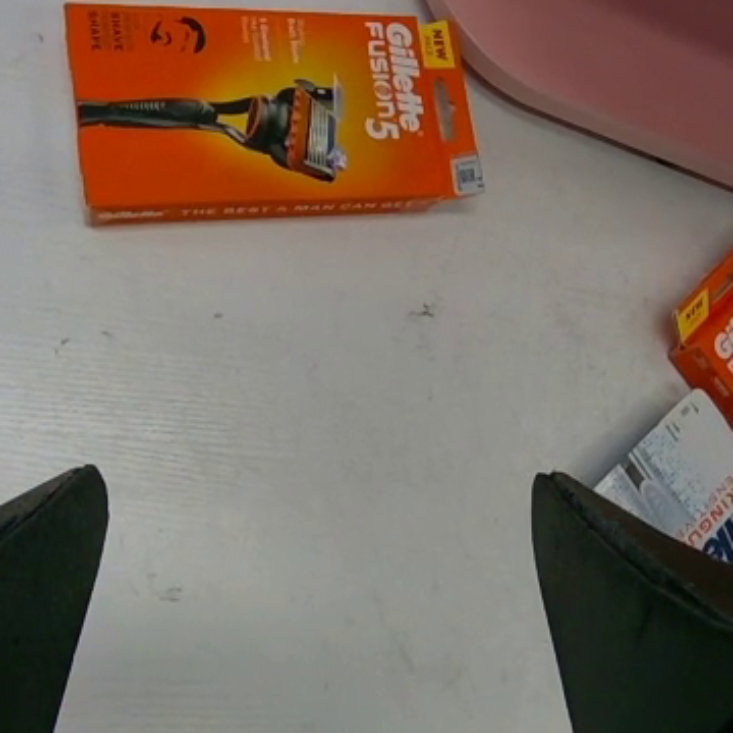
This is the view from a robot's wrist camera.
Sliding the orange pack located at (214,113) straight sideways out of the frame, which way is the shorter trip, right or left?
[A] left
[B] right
[A]
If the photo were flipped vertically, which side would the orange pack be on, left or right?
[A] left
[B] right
[A]
